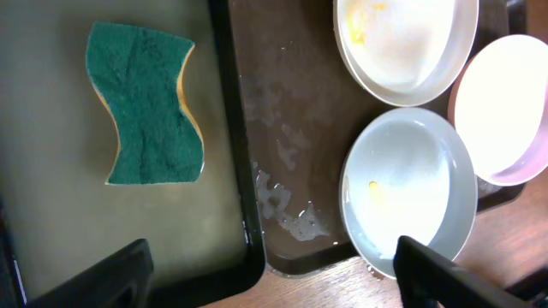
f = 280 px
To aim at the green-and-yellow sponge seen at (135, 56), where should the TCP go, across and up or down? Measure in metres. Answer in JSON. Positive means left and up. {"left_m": 0.099, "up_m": 0.048}
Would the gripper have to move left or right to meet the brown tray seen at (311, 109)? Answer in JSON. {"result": "right"}
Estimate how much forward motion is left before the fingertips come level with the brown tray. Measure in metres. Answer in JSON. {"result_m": 0.202}
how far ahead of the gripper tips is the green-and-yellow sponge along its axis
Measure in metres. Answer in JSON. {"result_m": 0.138}
